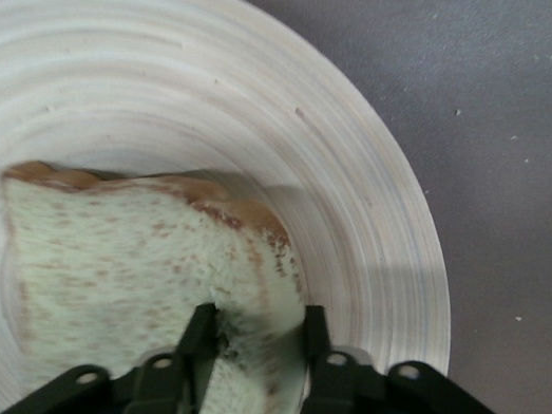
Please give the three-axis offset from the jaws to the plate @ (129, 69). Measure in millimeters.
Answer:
left by 52 mm; up by 103 mm; forward by 11 mm
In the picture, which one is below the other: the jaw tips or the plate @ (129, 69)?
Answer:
the jaw tips
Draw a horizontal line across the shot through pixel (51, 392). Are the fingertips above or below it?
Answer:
above
